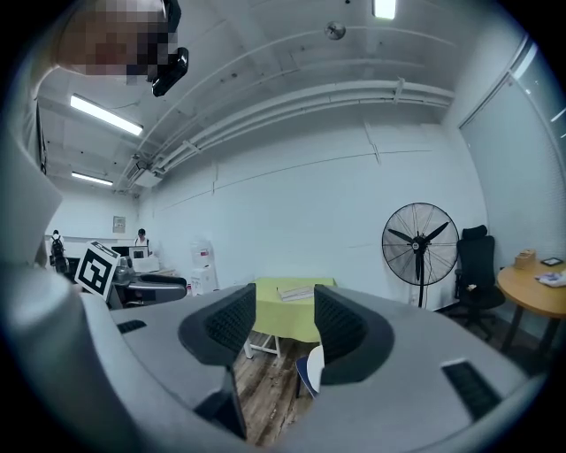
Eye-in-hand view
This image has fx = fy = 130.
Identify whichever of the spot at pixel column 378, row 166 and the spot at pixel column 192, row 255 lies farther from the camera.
The spot at pixel column 192, row 255
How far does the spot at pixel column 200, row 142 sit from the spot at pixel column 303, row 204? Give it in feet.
6.9 ft
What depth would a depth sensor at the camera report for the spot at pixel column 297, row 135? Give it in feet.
6.2 ft
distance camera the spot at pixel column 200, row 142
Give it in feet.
6.3 ft
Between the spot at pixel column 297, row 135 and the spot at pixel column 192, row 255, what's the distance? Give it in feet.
8.6 ft
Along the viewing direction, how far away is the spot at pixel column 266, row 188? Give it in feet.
6.4 ft
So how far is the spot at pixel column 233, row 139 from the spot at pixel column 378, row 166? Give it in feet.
8.6 ft
